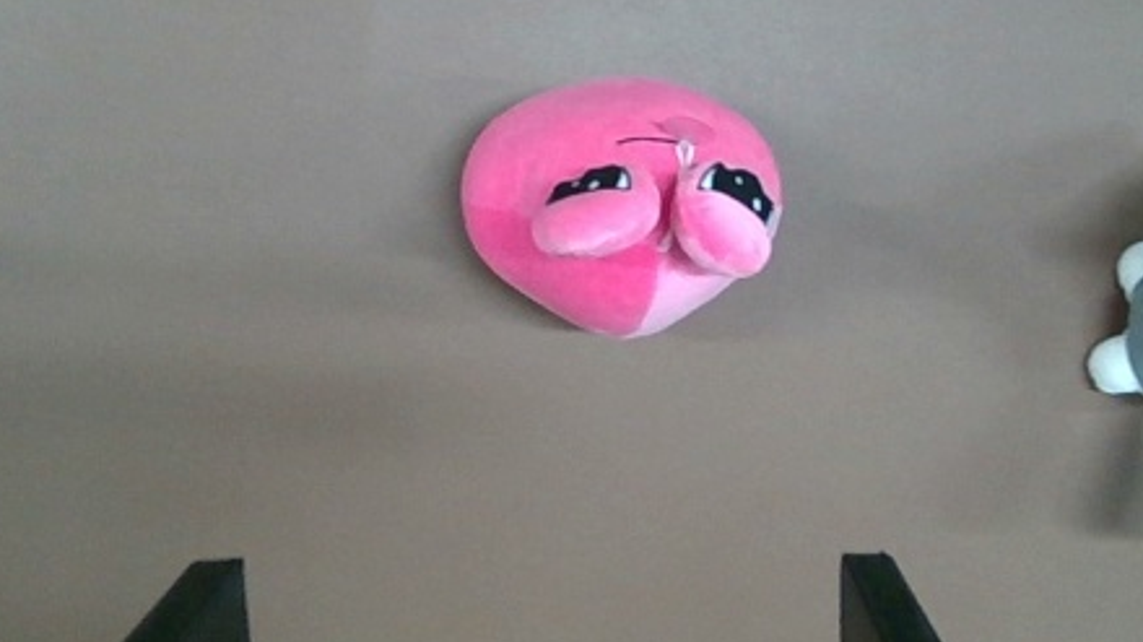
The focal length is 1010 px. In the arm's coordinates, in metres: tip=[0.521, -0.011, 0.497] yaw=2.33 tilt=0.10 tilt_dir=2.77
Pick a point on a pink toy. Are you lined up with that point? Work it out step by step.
Pink toy: pixel (619, 198)
Spot straight below the gripper: (521, 261)
Offset right in the image ≈ 0.046 m
Offset up in the image ≈ 0.039 m
Image right, in the arm's axes = (cos(yaw), sin(yaw)) = (cos(2.33), sin(2.33)) = (-0.688, 0.725)
Image up, in the arm's axes = (-sin(yaw), cos(yaw)) = (-0.725, -0.688)
Move = offset right × image right + offset up × image up = 0.046 × (-0.688, 0.725) + 0.039 × (-0.725, -0.688) = (-0.060, 0.007) m
Target = tip + move = (0.521, -0.011) + (-0.060, 0.007) = (0.461, -0.004) m
Distance to move = √((-0.060)² + 0.007²) = 0.060 m
Lined up (within 0.02 m)? 0.060 ≥ 0.02, so no
